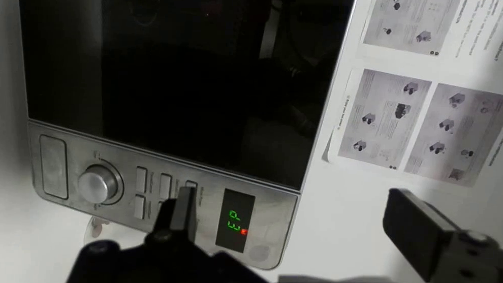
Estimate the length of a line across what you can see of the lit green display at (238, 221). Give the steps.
Actual size ~ 2.4 cm
Edge pixels: (220, 217), (249, 224)
Size in pixels = sqrt((249 - 220)**2 + (224 - 217)**2) = 30 px
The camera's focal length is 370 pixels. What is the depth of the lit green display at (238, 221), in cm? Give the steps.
Depth = focal length * actual size / size in pixels = 370 * 2.4 / 30 = 29.6 cm
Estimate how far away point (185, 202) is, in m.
0.139
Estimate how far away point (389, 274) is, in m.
0.787
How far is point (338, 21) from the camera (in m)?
0.218
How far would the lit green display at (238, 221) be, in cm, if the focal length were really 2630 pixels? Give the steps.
Depth = focal length * actual size / size in pixels = 2630 * 2.4 / 30 = 210.4 cm
